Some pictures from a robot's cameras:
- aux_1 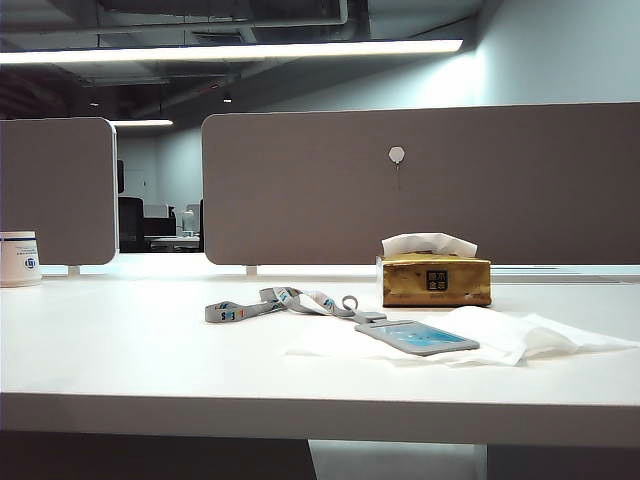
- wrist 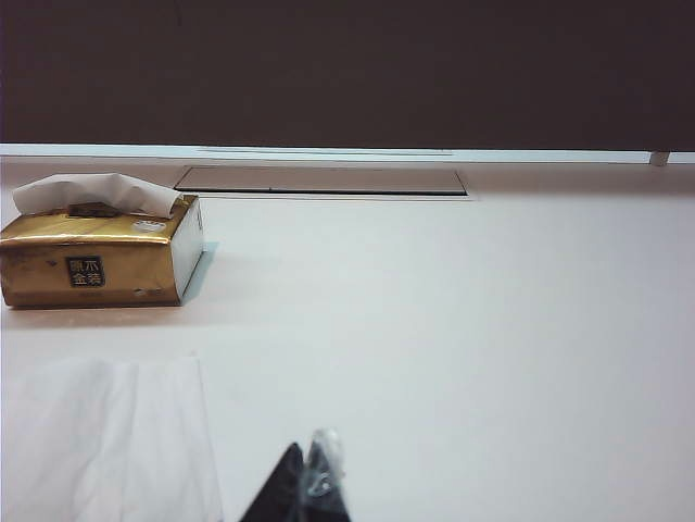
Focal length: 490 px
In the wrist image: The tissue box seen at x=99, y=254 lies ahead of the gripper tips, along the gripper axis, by 259 mm.
